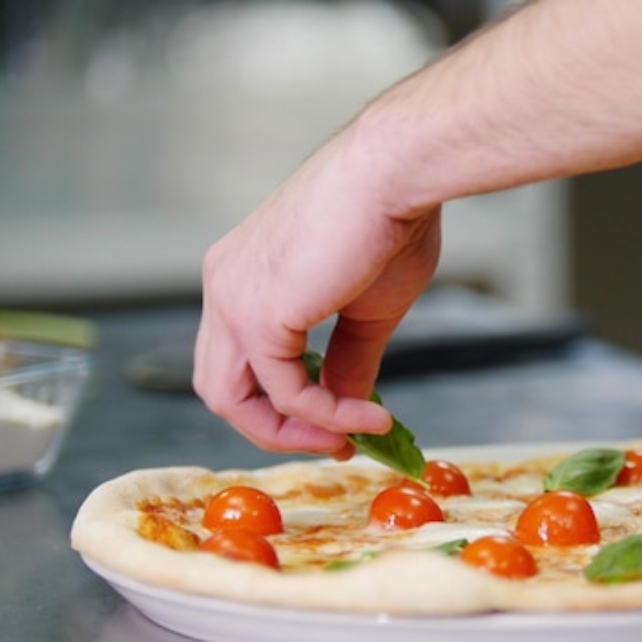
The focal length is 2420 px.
Determine the length of the halved cherry tomato at [243, 511]. Measure in millimeters.
25 mm
Work out how long the cherry tomato at [559, 520] is. Measure in millimeters.
26 mm
